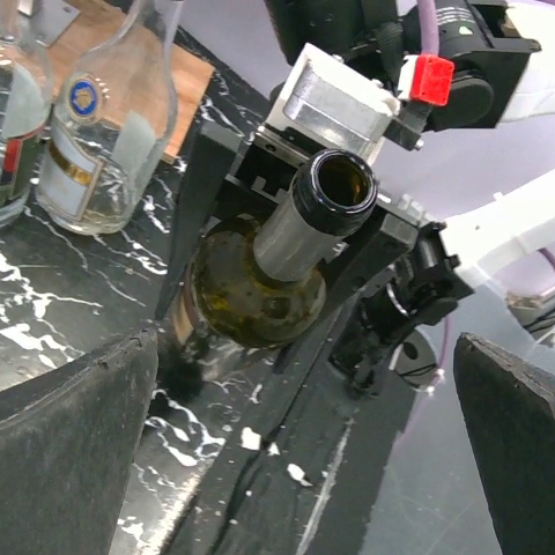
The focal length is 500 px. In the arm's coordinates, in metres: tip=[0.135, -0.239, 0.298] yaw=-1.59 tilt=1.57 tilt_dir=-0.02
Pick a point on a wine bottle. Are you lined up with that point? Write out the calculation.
Wine bottle: pixel (250, 300)
Going straight down, the gripper lands at: (76, 538)
Offset right in the picture ≈ 0.013 m
Offset up in the picture ≈ 0.067 m
Picture right, in the arm's axes = (cos(yaw), sin(yaw)) = (cos(-1.59), sin(-1.59)) = (-0.019, -1.000)
Picture up, in the arm's axes = (-sin(yaw), cos(yaw)) = (1.000, -0.019)
Move = offset right × picture right + offset up × picture up = 0.013 × (-0.019, -1.000) + 0.067 × (1.000, -0.019) = (0.067, -0.014) m
Target = tip + move = (0.135, -0.239) + (0.067, -0.014) = (0.202, -0.253) m
Distance to move = √(0.067² + (-0.014)²) = 0.068 m
Lined up (within 0.02 m)? 0.068 ≥ 0.02, so no
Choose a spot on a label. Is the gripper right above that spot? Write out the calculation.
Label: pixel (69, 168)
Going straight down, the gripper lands at: (76, 538)
Offset right in the picture ≈ -0.096 m
Offset up in the picture ≈ 0.245 m
Picture right, in the arm's axes = (cos(yaw), sin(yaw)) = (cos(-1.59), sin(-1.59)) = (-0.019, -1.000)
Picture up, in the arm's axes = (-sin(yaw), cos(yaw)) = (1.000, -0.019)
Move = offset right × picture right + offset up × picture up = -0.096 × (-0.019, -1.000) + 0.245 × (1.000, -0.019) = (0.247, 0.091) m
Target = tip + move = (0.135, -0.239) + (0.247, 0.091) = (0.382, -0.148) m
Distance to move = √(0.247² + 0.091²) = 0.263 m
Lined up (within 0.02 m)? 0.263 ≥ 0.02, so no
